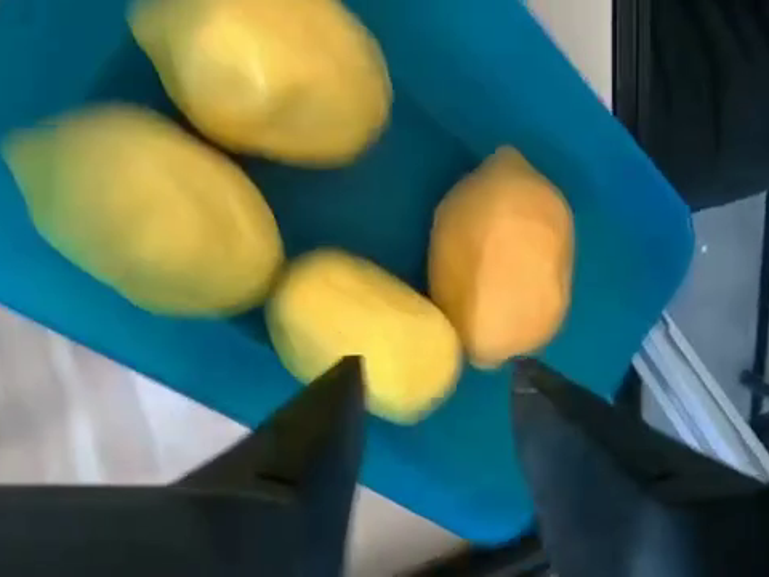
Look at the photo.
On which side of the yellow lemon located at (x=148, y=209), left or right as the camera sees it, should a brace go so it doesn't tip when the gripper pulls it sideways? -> right
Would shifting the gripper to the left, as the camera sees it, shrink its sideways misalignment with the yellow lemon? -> yes
